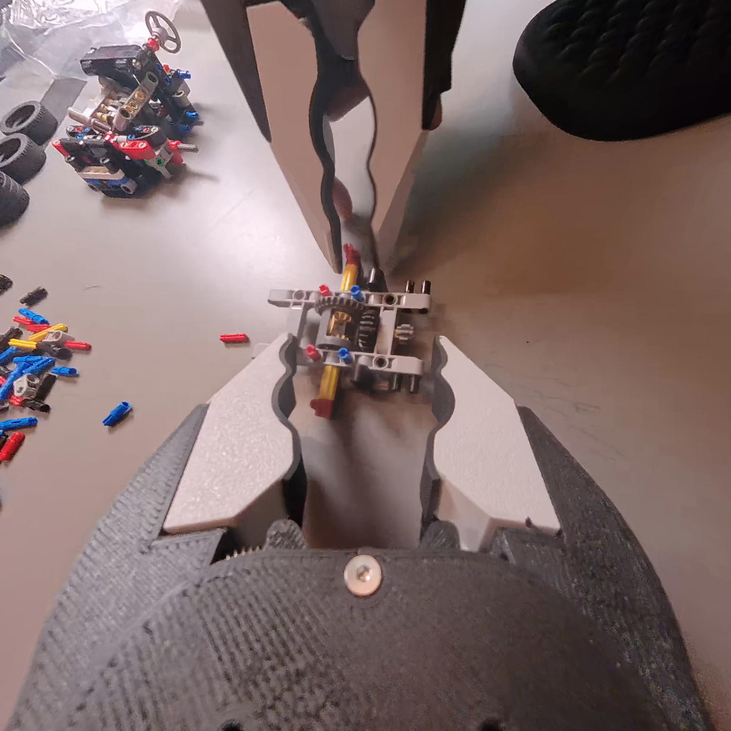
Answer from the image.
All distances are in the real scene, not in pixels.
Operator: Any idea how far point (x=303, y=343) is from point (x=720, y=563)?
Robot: 19.4 cm
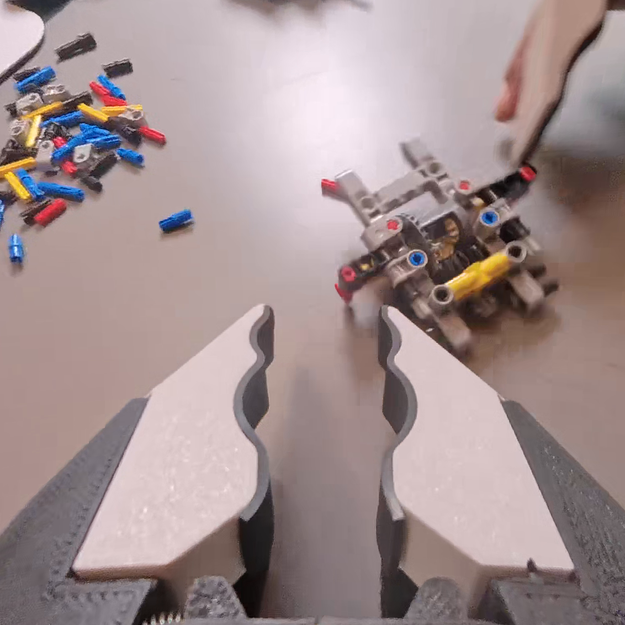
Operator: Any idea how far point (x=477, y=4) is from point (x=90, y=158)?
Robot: 23.0 cm
